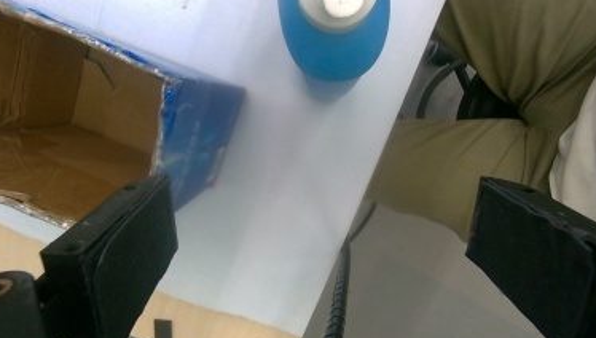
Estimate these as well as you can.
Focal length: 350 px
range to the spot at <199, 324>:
38 cm
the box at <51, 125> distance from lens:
31 cm
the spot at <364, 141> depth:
33 cm
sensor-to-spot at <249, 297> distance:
37 cm
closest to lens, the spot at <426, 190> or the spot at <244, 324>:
the spot at <244, 324>
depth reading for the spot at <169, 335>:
39 cm
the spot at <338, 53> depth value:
15 cm
